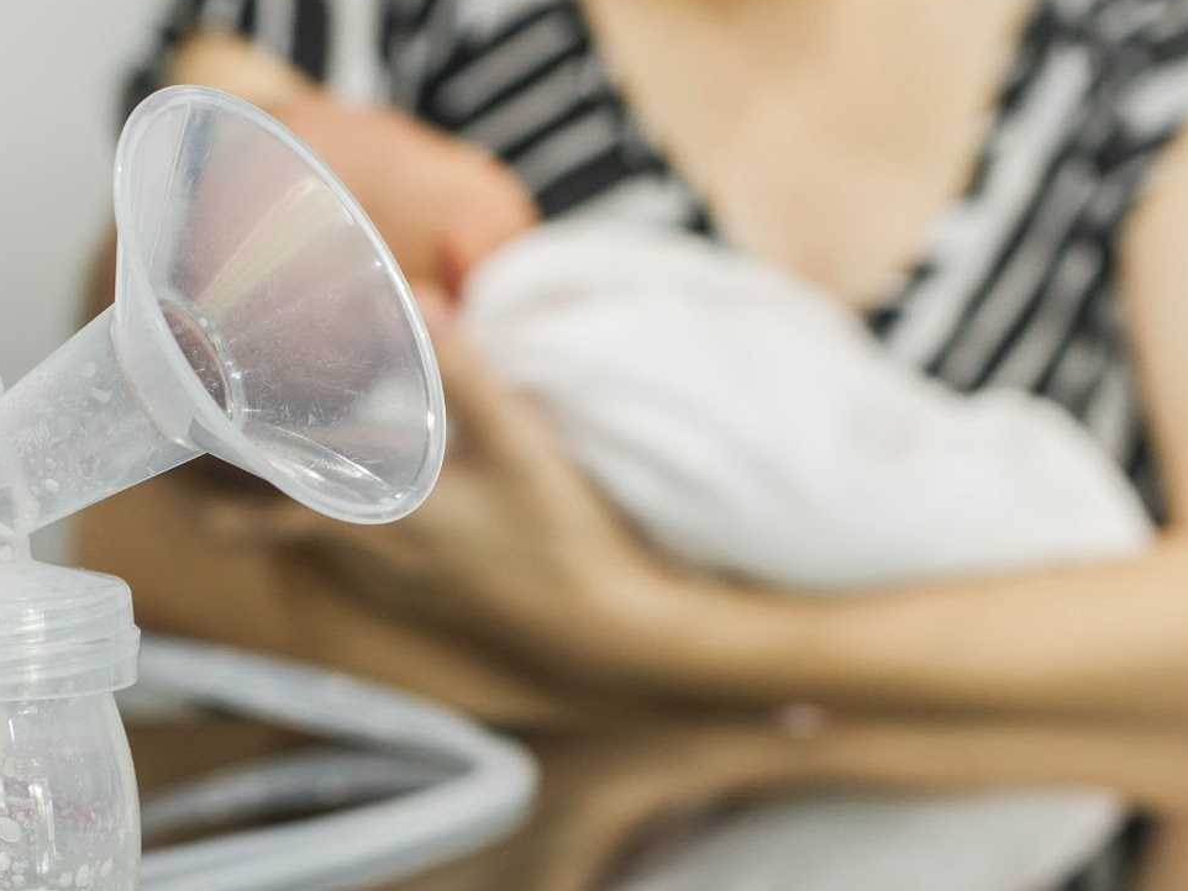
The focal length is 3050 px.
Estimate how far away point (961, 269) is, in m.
1.119
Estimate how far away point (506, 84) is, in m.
1.118
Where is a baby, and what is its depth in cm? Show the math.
Position in the image: (725, 388)
Edge pixels: (282, 112), (1115, 557)
Size in pixels = √((1115 - 282)² + (557 - 112)²) = 944 px
True size ≈ 34.0 cm
Depth = focal length · true size / size in pixels = 3050 · 34.0 / 944 = 109.9 cm
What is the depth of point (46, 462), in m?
0.620
